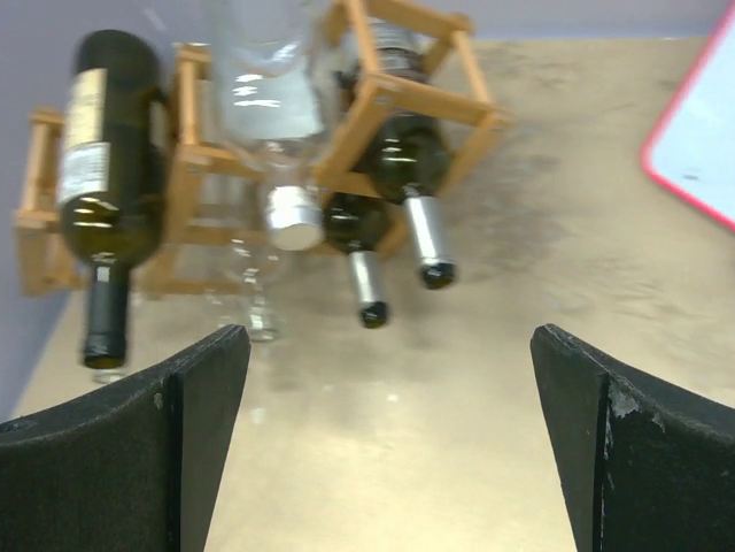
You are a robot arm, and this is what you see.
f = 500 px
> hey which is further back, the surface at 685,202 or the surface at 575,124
surface at 575,124
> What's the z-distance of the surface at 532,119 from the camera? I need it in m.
0.573
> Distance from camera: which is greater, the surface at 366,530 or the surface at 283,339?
surface at 283,339
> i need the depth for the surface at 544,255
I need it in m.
0.504
